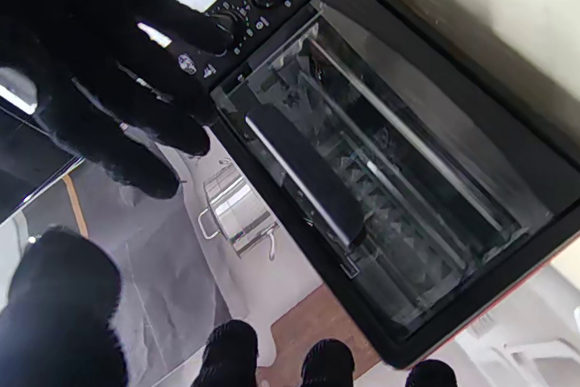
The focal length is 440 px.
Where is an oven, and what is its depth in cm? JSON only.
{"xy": [420, 183], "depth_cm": 29.4}
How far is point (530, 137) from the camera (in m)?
0.278
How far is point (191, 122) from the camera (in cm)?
20.3
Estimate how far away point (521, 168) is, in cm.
27.5
